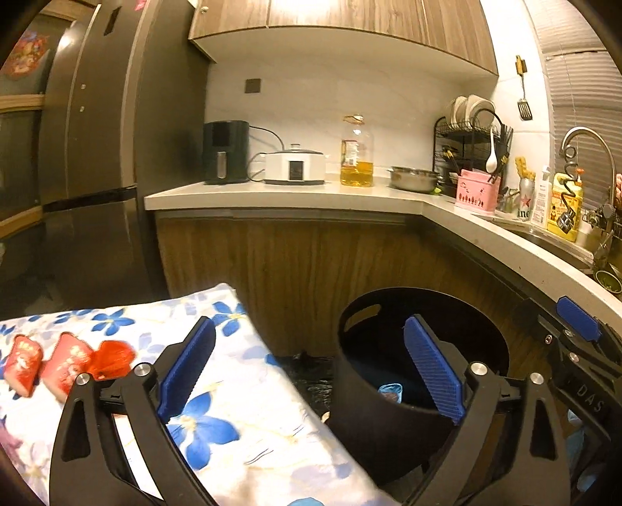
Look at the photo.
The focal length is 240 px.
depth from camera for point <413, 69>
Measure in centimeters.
97.1 centimeters.
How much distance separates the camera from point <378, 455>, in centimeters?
20.1 centimeters.
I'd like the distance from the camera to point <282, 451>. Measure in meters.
0.178 meters.
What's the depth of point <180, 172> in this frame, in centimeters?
94.7 centimeters.
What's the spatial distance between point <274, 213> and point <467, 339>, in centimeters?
64.2 centimeters.
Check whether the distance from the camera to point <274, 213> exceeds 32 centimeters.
Yep.
